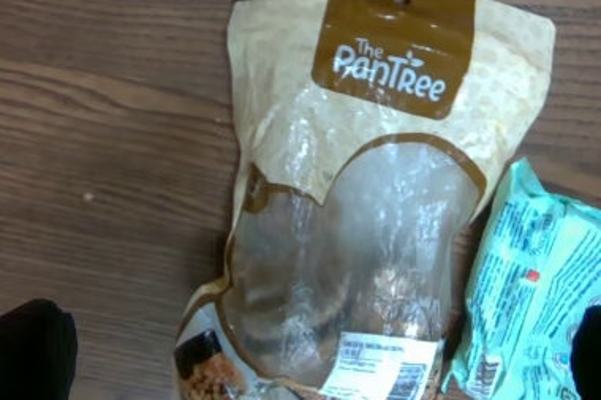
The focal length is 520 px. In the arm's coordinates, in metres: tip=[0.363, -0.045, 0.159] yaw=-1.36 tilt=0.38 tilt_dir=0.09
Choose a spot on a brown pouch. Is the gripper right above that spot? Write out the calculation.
Brown pouch: pixel (362, 182)
Where the gripper would land: (300, 203)
Error right in the picture ~ 0.028 m
Error up in the picture ~ 0.007 m
Picture right, in the arm's axes = (cos(yaw), sin(yaw)) = (cos(-1.36), sin(-1.36)) = (0.209, -0.978)
Picture up, in the arm's axes = (-sin(yaw), cos(yaw)) = (0.978, 0.209)
Move = error right * picture right + error up * picture up = 0.028 * (0.209, -0.978) + 0.007 * (0.978, 0.209) = (0.013, -0.026) m
Goal = tip + move = (0.363, -0.045) + (0.013, -0.026) = (0.376, -0.071) m
Length of the move = sqrt(0.013**2 + (-0.026)**2) = 0.029 m
Lined up (within 0.02 m)? 0.029 >= 0.02, so no
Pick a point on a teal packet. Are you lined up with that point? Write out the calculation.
Teal packet: pixel (544, 282)
Where the gripper would land: (300, 203)
Error right in the picture ~ 0.114 m
Error up in the picture ~ -0.039 m
Picture right, in the arm's axes = (cos(yaw), sin(yaw)) = (cos(-1.36), sin(-1.36)) = (0.209, -0.978)
Picture up, in the arm's axes = (-sin(yaw), cos(yaw)) = (0.978, 0.209)
Move = error right * picture right + error up * picture up = 0.114 * (0.209, -0.978) + (-0.039) * (0.978, 0.209) = (-0.014, -0.120) m
Goal = tip + move = (0.363, -0.045) + (-0.014, -0.120) = (0.349, -0.165) m
Length of the move = sqrt((-0.014)**2 + (-0.120)**2) = 0.121 m
Lined up (within 0.02 m)? 0.121 >= 0.02, so no
